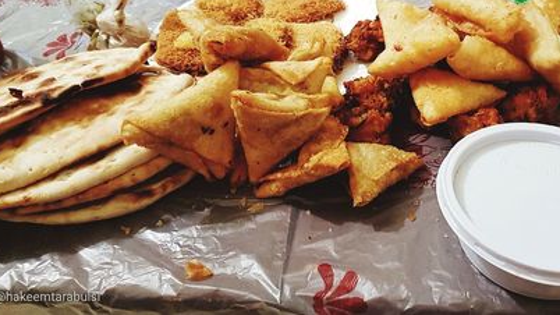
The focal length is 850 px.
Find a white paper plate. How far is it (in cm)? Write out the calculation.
Pixel: (343, 18)
Edges: (187, 2), (374, 18)
Size in pixels = √((374 - 187)² + (18 - 2)²) = 188 px
True size ≈ 16.2 cm
Depth = focal length · true size / size in pixels = 850 · 16.2 / 188 = 73.2 cm
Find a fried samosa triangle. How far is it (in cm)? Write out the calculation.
Pixel: (192, 124)
Edges: (127, 142), (237, 85)
Size in pixels = √((237 - 127)² + (142 - 85)²) = 124 px
True size ≈ 8.0 cm
Depth = focal length · true size / size in pixels = 850 · 8.0 / 124 = 54.8 cm
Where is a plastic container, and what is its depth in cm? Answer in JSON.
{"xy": [545, 209], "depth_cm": 49.6}
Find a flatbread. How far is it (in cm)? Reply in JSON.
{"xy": [112, 202], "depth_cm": 55.4}
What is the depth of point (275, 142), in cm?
56.0
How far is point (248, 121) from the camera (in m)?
0.547
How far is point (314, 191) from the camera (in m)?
0.579
